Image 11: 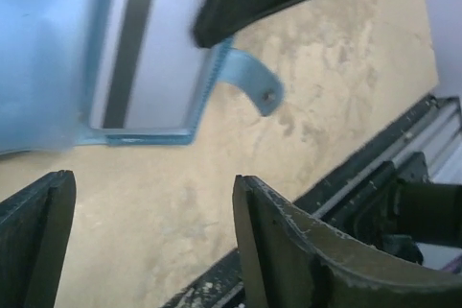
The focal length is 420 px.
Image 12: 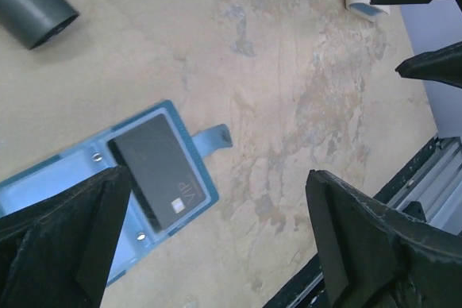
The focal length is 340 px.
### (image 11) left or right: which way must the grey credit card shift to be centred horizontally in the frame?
right

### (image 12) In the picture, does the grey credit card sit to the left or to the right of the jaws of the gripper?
left

